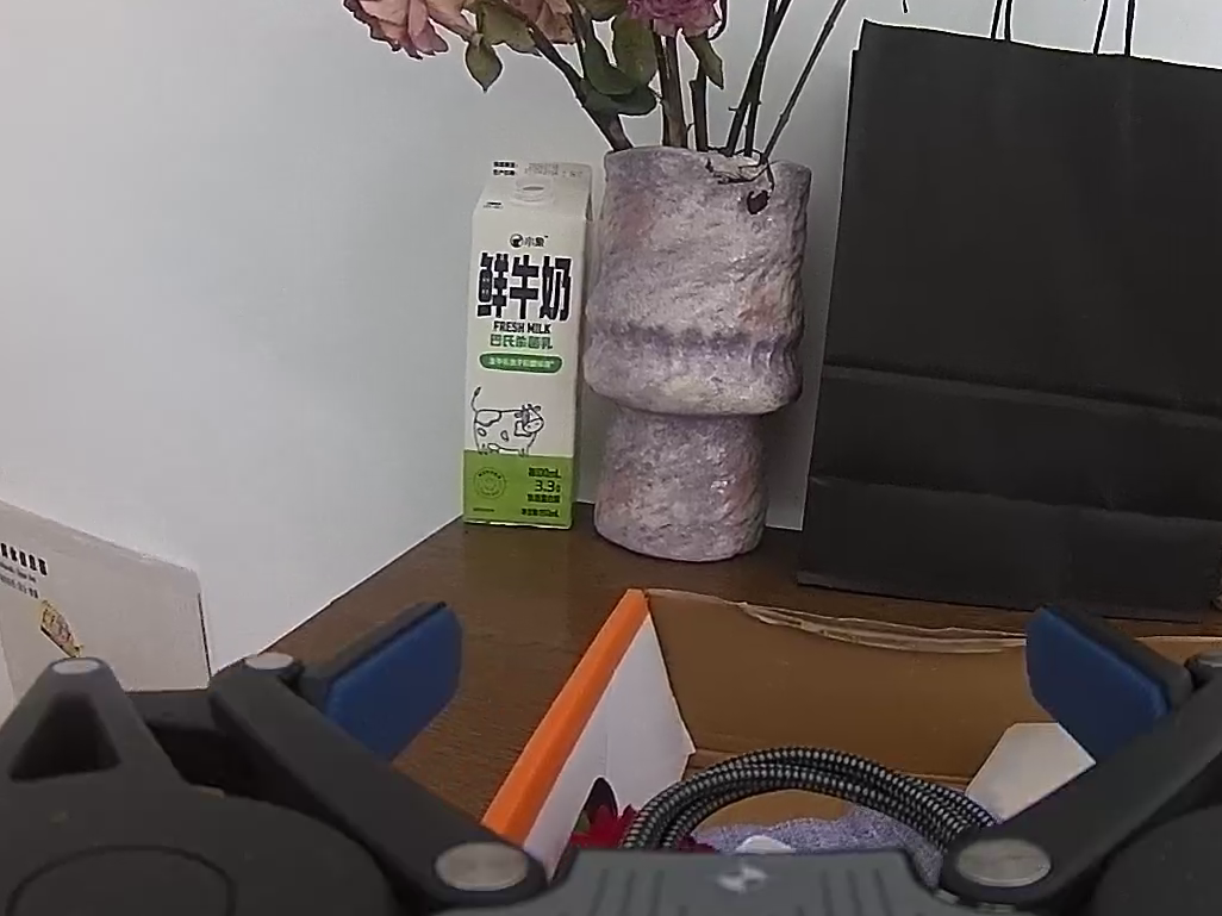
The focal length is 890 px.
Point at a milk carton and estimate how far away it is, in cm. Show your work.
Position in the image: (530, 216)
Edges: (515, 525), (534, 163)
Size in pixels = √((534 - 515)² + (525 - 163)²) = 362 px
Actual size ≈ 23.4 cm
Distance = focal length · actual size / size in pixels = 890 · 23.4 / 362 = 57.5 cm
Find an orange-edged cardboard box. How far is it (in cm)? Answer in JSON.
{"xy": [683, 684], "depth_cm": 31.2}
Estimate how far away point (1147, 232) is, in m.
0.46
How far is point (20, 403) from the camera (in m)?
0.76
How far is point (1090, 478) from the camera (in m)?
0.48
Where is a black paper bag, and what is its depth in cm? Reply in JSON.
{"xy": [1053, 226], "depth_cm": 47.5}
